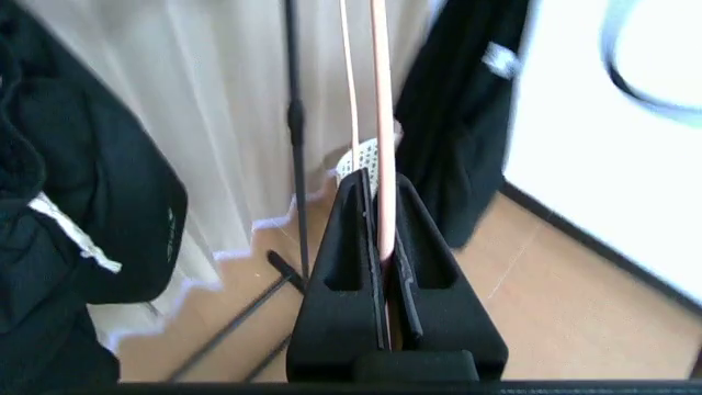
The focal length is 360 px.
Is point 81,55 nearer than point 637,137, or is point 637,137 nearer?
point 81,55

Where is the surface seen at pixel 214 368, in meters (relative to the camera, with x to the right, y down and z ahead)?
(-0.424, 0.546, 1.139)

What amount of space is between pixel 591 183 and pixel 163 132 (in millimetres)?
1439

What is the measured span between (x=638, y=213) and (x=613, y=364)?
52.7cm

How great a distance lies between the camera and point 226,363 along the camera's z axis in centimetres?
114.8

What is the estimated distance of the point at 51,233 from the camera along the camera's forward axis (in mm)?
377

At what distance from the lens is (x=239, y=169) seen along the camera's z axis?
3.752 feet

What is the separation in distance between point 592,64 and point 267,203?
120.5 centimetres

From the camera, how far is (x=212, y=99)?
0.888 meters

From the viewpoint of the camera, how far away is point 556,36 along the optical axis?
1.145 m

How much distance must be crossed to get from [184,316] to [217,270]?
7.41 inches

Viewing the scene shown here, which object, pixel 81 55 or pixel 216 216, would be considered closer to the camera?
pixel 81 55

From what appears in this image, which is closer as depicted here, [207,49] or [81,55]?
[81,55]

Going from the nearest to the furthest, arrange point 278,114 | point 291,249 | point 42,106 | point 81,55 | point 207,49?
point 42,106, point 81,55, point 207,49, point 278,114, point 291,249

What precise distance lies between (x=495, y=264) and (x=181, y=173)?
1.157m

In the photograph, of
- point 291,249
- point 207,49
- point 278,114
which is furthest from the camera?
point 291,249

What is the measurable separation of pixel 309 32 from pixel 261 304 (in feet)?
2.995

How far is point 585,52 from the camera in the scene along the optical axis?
1.110 meters

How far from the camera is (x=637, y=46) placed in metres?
1.007

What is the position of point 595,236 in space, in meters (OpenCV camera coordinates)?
(0.996, 0.152, 1.412)

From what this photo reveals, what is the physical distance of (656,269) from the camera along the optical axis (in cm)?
130.6

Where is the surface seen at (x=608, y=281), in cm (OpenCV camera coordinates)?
(99.6, 31.6, 133.8)

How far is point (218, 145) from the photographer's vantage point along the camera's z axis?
1.001 metres
